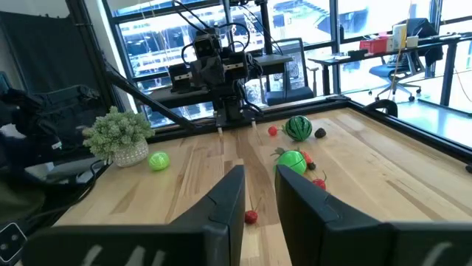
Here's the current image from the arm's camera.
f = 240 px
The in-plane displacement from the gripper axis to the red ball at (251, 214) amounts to 0.8 cm right and 17.8 cm down.
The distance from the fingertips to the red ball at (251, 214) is 26.1 cm.
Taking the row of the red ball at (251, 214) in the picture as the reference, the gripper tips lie above it.
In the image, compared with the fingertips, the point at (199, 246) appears lower.
